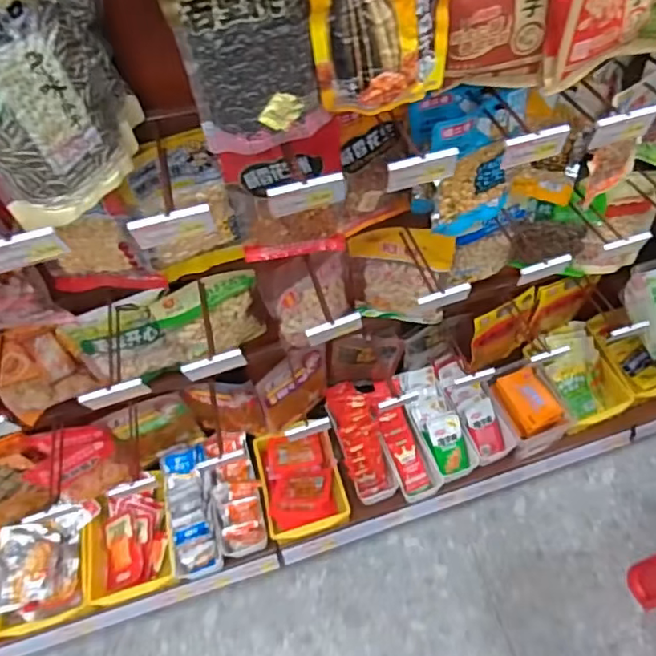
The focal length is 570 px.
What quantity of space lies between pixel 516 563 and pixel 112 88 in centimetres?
133.6

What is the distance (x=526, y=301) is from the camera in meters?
1.249

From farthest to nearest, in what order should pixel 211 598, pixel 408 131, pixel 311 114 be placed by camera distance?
pixel 211 598
pixel 408 131
pixel 311 114

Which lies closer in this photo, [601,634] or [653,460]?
[601,634]

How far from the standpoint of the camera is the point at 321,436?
1.361 meters

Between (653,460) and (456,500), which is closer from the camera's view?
(456,500)

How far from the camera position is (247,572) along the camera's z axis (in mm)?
1345

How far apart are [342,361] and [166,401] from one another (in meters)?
0.386

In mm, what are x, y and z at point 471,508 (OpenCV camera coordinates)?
(373, 458, 1489)

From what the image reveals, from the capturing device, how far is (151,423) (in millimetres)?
1246

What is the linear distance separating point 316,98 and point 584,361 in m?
1.107

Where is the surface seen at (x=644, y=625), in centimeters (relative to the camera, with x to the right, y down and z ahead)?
(74.3, 69.4, 134.5)

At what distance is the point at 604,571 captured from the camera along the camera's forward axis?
1.413 m

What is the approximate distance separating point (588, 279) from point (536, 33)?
0.798 meters

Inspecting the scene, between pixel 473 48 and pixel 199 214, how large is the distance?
343 millimetres

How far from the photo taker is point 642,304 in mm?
1175

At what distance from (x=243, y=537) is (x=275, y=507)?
0.285ft

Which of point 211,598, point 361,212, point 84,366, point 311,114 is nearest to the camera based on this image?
point 311,114

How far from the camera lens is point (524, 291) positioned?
1219 mm

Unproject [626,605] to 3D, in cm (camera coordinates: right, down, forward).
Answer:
(71.5, 65.9, 137.0)

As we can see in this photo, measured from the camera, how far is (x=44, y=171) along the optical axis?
57.0cm

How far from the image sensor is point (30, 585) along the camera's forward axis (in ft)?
4.110

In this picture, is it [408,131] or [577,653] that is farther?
[577,653]
